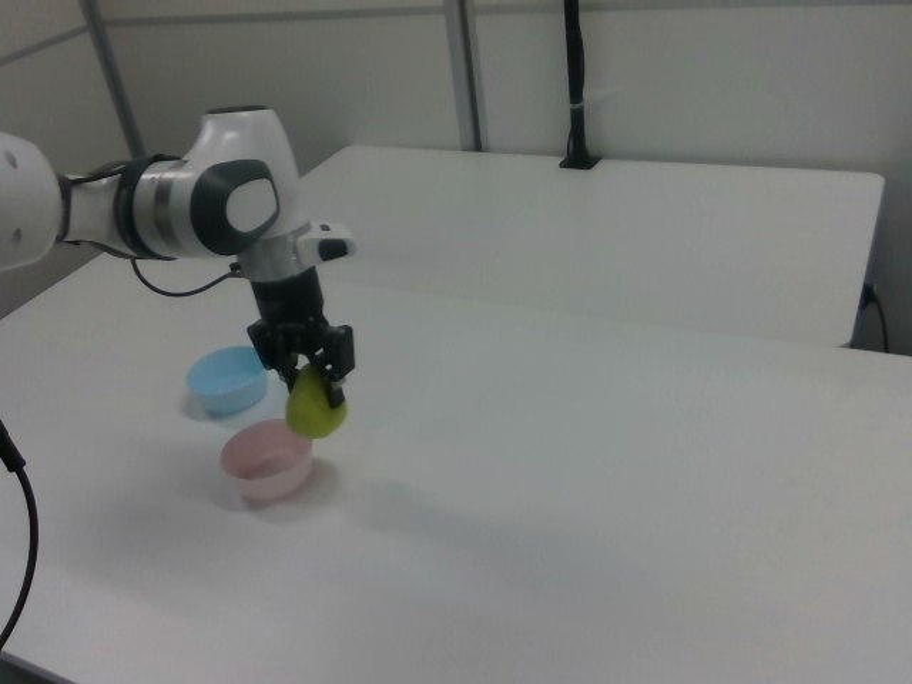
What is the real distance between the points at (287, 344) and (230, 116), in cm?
27.5
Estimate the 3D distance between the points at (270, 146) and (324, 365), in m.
0.259
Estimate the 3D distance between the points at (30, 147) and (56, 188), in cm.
3.5
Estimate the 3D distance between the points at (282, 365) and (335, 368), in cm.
8.2
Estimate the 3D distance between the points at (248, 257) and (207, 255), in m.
0.083
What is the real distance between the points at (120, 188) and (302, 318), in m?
0.234
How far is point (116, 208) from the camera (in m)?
0.850
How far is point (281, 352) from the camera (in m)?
1.019
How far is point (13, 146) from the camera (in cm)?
63.5
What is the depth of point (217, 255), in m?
0.848
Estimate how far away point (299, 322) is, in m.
0.988
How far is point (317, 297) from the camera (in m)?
0.981
